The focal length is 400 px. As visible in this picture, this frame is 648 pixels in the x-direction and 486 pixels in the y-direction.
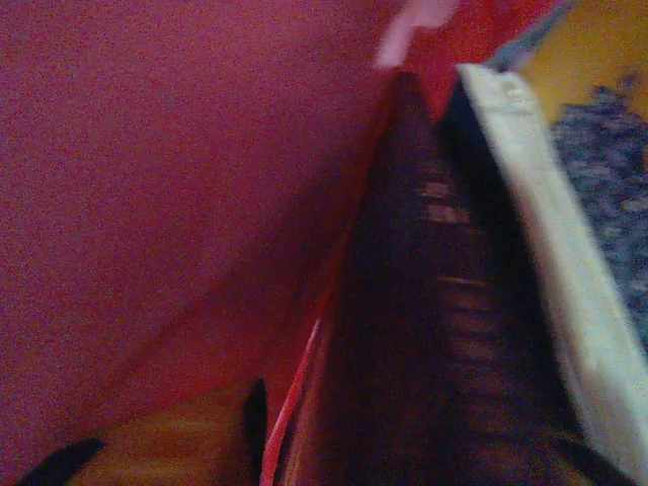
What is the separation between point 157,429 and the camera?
7.1cm

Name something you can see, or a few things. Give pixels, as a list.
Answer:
- book (552, 263)

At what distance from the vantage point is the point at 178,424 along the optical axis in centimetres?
7.1

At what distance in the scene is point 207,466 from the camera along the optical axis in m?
0.060

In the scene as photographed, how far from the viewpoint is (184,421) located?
7.1 cm

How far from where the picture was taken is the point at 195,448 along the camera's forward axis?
0.205ft

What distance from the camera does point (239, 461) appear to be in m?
0.078
